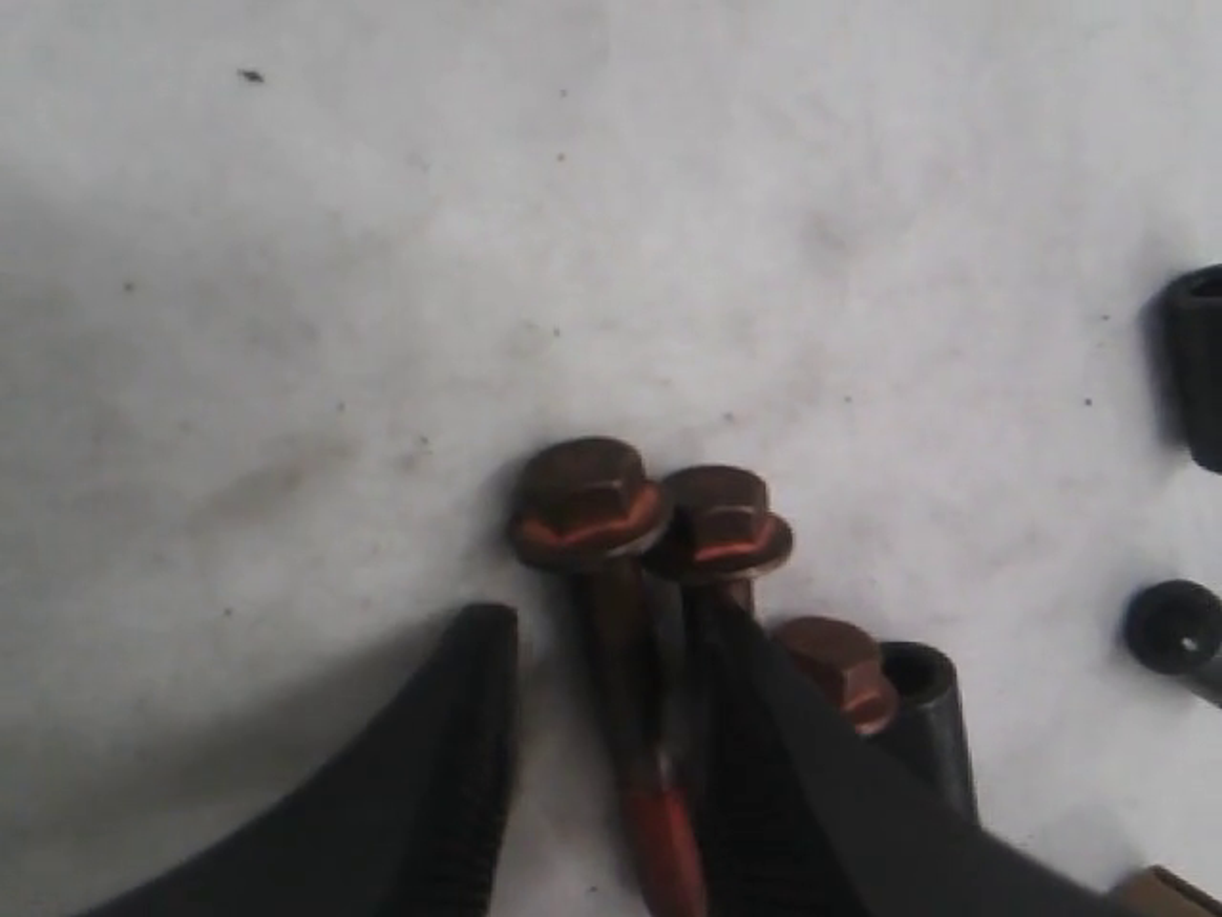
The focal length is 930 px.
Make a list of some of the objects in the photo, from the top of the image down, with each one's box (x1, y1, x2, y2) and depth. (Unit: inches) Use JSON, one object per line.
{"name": "brown hex flange bolt", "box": [510, 437, 706, 917], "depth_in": 4.2}
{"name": "brown hex flange bolt", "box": [647, 464, 794, 613], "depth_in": 4.5}
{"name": "black cylindrical tube", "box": [1125, 581, 1222, 707], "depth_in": 6.6}
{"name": "brown hex flange bolt", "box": [773, 617, 899, 736], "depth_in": 5.1}
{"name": "black cylindrical tube", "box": [871, 642, 980, 823], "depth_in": 5.3}

